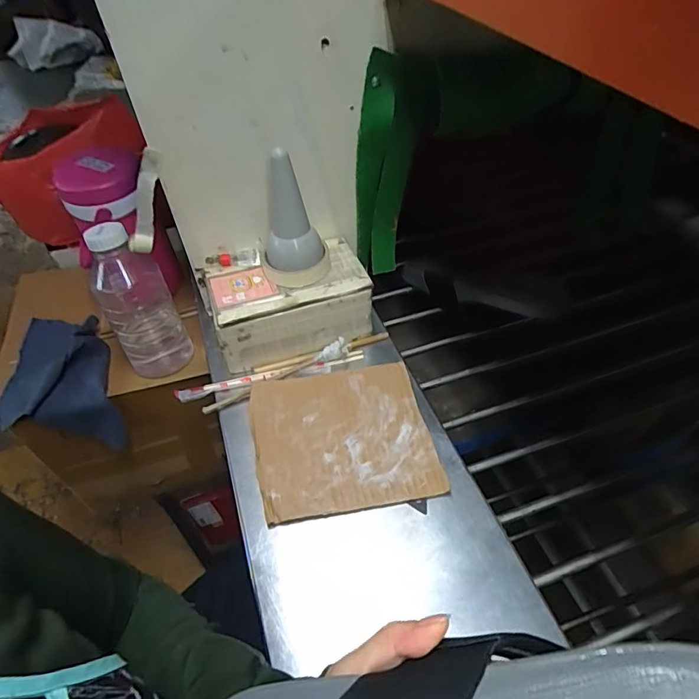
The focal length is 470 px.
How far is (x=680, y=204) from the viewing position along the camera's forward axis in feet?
2.889

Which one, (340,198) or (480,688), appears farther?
(340,198)

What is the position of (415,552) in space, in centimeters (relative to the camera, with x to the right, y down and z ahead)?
(6.2, 19.1, 44.3)

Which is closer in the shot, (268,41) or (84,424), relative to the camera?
(268,41)

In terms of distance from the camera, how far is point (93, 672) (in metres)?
0.231

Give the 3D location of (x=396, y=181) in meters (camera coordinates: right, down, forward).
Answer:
(0.064, -0.228, 0.642)

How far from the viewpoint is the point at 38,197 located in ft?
2.589

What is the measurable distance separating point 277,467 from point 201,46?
0.442 meters

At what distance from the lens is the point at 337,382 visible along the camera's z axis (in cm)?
56.9

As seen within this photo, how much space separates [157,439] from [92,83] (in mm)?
1380

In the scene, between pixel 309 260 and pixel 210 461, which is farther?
pixel 210 461

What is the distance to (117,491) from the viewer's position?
846 mm

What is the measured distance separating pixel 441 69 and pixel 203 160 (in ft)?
0.906

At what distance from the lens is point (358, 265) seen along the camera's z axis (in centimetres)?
60.0

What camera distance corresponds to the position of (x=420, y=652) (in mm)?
220

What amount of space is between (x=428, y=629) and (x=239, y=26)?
1.558 ft

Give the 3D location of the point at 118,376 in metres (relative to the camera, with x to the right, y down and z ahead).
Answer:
(-0.338, 0.039, 0.694)

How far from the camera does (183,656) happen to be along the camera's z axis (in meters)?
0.296

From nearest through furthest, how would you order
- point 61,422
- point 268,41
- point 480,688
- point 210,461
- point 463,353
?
point 480,688, point 268,41, point 61,422, point 463,353, point 210,461

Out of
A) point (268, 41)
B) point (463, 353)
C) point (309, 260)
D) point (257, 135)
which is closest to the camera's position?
point (268, 41)

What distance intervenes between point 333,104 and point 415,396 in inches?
13.47

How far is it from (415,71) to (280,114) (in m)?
0.165

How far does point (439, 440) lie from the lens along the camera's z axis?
20.53 inches
